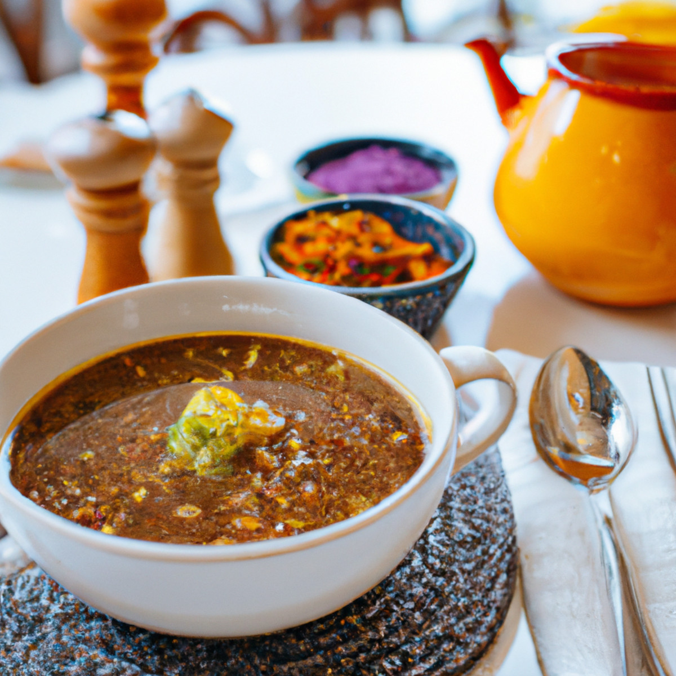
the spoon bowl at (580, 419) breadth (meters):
0.038
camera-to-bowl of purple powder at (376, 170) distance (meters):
0.569
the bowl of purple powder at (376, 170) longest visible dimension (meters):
0.084
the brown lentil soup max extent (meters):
0.131
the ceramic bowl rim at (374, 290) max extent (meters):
0.091
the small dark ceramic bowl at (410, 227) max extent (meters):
0.085
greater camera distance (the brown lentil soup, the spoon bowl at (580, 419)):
spoon bowl
